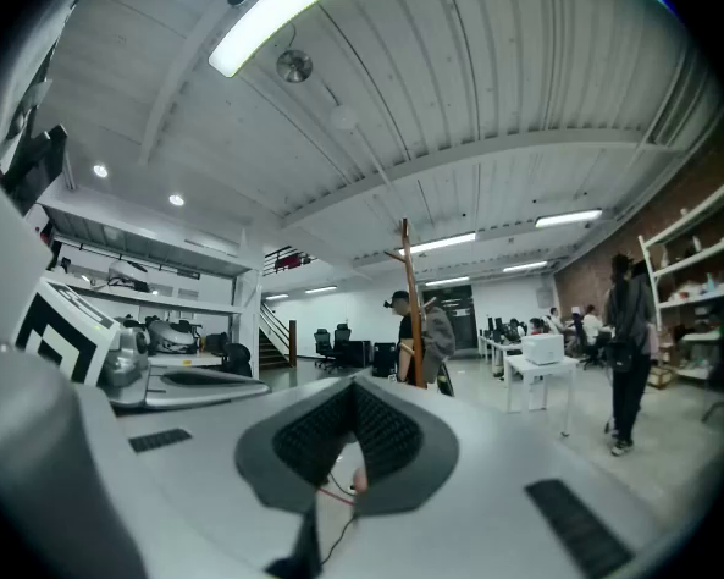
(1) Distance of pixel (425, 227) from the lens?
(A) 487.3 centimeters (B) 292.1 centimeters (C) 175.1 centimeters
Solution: (B)
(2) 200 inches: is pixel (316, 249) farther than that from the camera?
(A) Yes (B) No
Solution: (B)
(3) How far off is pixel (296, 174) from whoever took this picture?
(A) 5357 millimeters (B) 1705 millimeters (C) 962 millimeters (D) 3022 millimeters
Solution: (B)
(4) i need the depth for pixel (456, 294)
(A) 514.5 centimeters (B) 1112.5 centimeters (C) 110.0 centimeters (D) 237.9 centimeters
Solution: (A)
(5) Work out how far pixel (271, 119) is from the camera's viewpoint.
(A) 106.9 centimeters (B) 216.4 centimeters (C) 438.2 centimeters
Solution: (A)
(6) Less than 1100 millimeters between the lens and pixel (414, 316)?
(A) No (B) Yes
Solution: (B)
